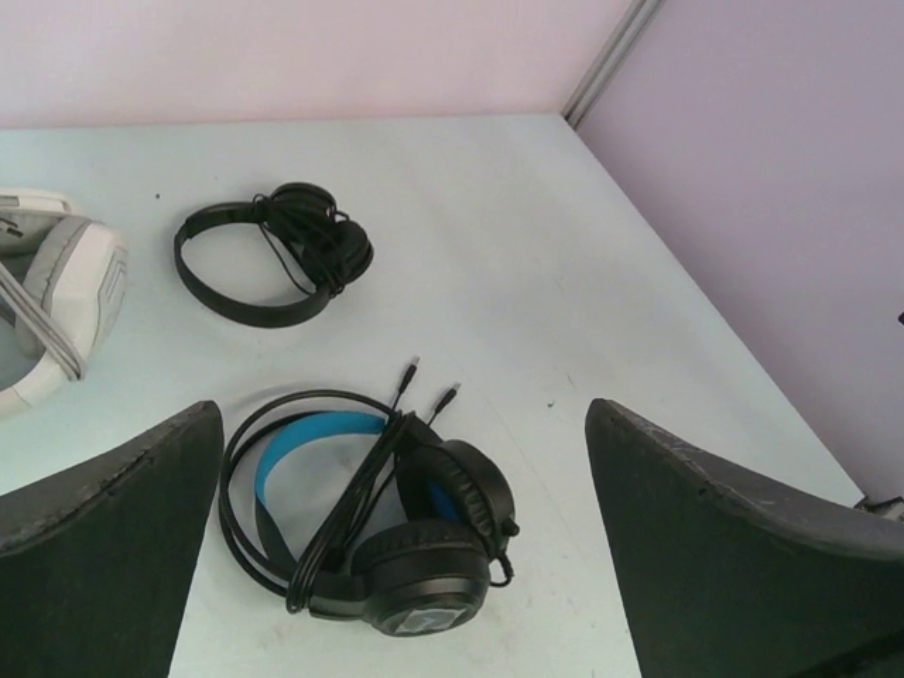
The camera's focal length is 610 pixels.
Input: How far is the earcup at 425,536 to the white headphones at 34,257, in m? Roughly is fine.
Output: 0.34 metres
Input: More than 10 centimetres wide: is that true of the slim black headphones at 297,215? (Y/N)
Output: Y
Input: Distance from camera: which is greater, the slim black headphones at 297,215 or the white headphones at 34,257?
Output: the slim black headphones
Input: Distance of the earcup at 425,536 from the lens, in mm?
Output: 411 millimetres
